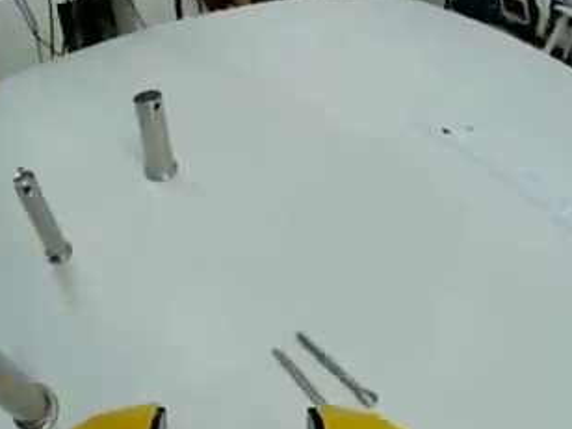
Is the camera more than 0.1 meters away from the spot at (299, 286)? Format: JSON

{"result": true}

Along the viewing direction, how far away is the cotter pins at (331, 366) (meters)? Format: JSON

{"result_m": 0.177}

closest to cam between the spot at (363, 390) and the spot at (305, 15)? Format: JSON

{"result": "spot at (363, 390)"}

